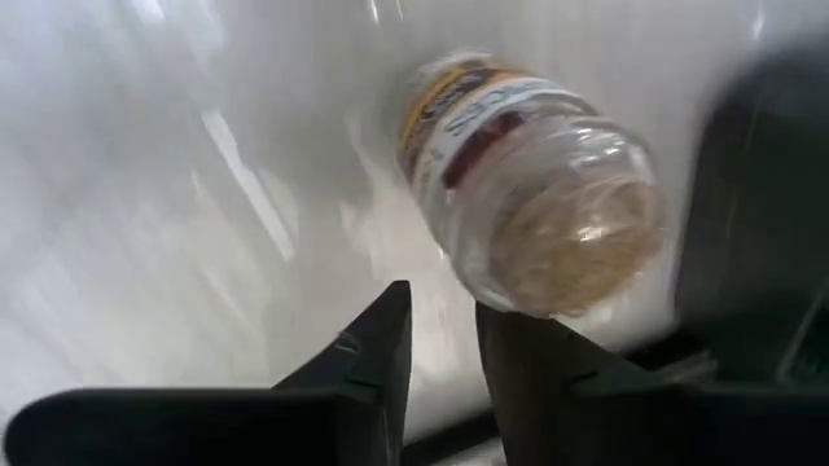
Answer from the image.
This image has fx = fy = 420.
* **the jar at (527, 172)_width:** 4.0 centimetres.
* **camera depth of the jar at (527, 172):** 7.1 centimetres.
